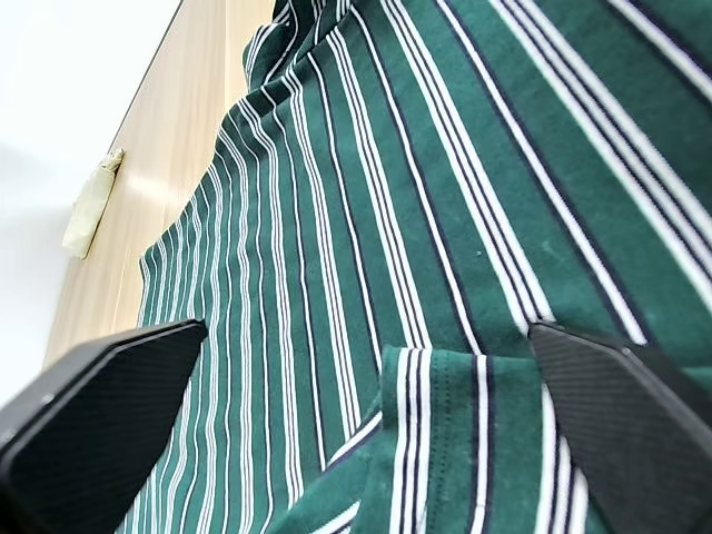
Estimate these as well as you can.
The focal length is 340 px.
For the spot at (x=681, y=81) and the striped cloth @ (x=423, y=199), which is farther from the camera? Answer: the striped cloth @ (x=423, y=199)
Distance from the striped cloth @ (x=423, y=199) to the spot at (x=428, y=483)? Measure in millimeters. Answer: 106 millimeters
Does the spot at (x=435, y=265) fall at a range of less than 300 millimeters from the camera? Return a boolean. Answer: true
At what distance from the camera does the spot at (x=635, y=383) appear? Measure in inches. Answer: 2.2 inches
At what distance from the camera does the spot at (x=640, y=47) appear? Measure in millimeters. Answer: 100 millimeters
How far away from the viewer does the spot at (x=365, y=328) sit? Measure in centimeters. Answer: 14.9 centimeters
